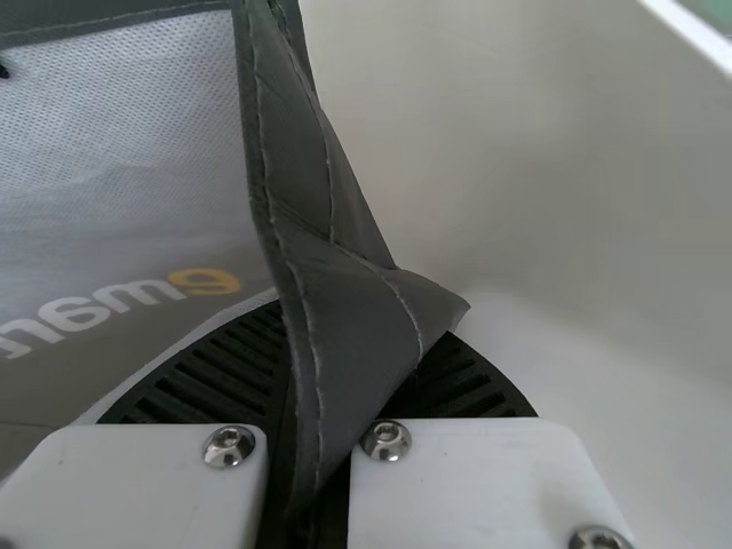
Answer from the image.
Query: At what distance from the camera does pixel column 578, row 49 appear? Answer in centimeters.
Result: about 32.0 centimeters
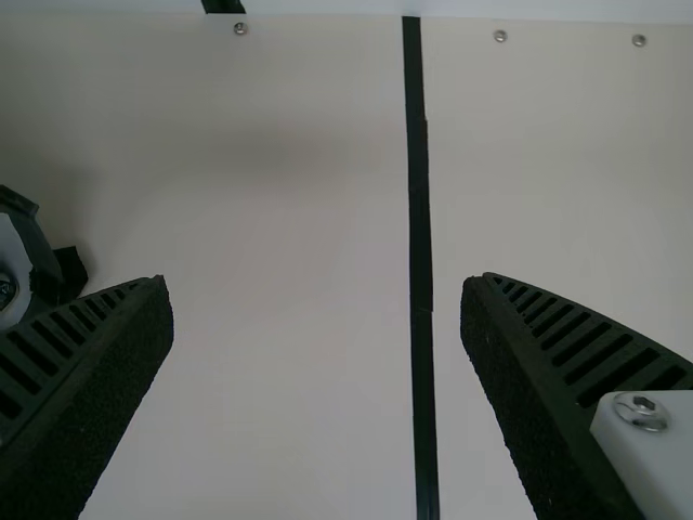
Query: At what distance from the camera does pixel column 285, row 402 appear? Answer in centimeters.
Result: about 33.8 centimeters
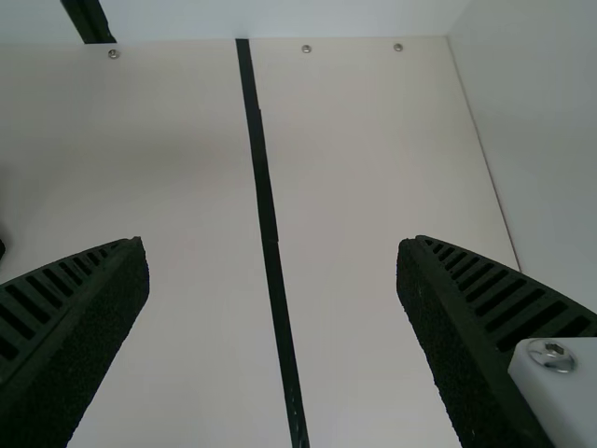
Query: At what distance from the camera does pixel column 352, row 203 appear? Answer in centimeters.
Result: about 45.7 centimeters
